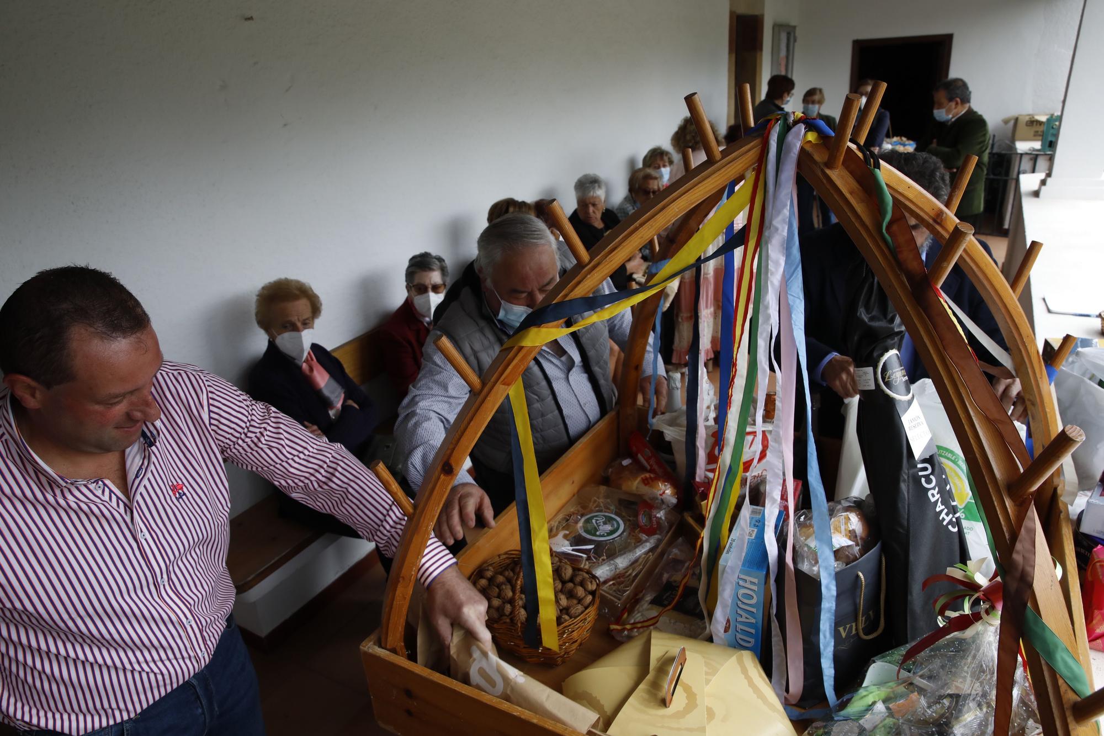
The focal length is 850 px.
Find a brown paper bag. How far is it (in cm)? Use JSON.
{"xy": [511, 683], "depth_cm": 122.6}
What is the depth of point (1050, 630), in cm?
95.5
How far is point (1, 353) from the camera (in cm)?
131.2
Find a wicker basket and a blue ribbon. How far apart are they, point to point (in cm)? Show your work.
Wicker basket: pixel (515, 629), depth ≈ 140.0 cm
Blue ribbon: pixel (812, 465), depth ≈ 127.5 cm
Difference in the image plane ≈ 52.9 cm
Depth difference = 140.0 − 127.5 = 12.5 cm
Total distance = √(difference in the image plane² + depth difference²) = √(52.9² + 12.5²) = 54.4 cm
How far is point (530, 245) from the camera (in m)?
1.938
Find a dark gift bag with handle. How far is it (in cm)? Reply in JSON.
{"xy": [845, 628], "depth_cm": 130.7}
